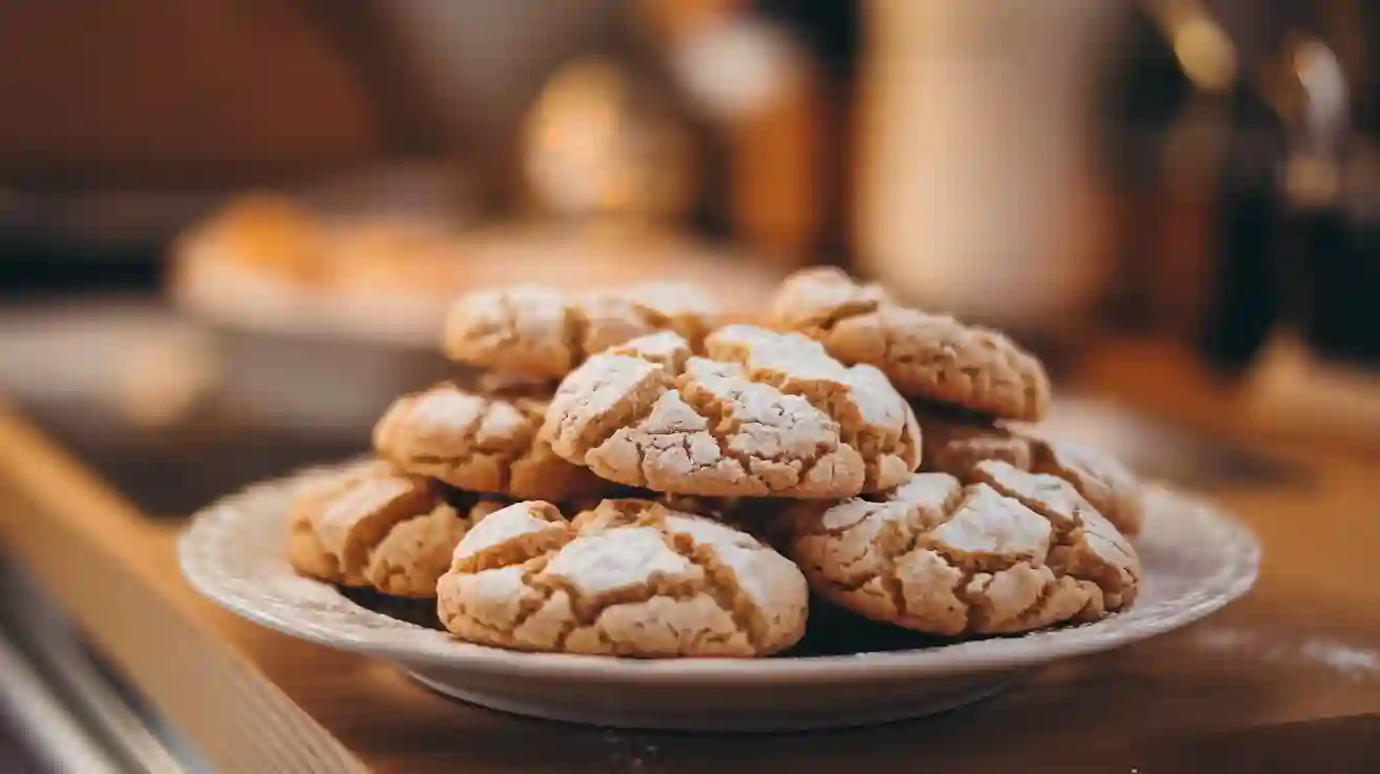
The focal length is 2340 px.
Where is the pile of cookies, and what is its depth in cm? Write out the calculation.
Position in the image: (724, 476)
Edge pixels: (317, 483), (1137, 483)
Span in pixels = 1137 - 317 = 820 px
Actual span ≈ 16.7 cm
Depth = focal length * actual span / span in pixels = 2340 * 16.7 / 820 = 47.7 cm
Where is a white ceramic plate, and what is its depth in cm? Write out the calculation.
Position in the image: (710, 685)
Edge pixels: (188, 577), (1239, 593)
Span in pixels = sqrt((1239 - 188)^2 + (593 - 577)^2) = 1051 px
Actual span ≈ 20.8 cm
Depth = focal length * actual span / span in pixels = 2340 * 20.8 / 1051 = 46.3 cm
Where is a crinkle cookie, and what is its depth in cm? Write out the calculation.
Position in the image: (733, 416)
Edge pixels: (551, 406), (918, 430)
Span in pixels = sqrt((918 - 551)^2 + (430 - 406)^2) = 368 px
Actual span ≈ 7.4 cm
Depth = focal length * actual span / span in pixels = 2340 * 7.4 / 368 = 47.1 cm
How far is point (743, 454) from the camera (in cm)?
45.7
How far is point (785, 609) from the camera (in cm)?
45.0
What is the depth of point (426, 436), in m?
0.499
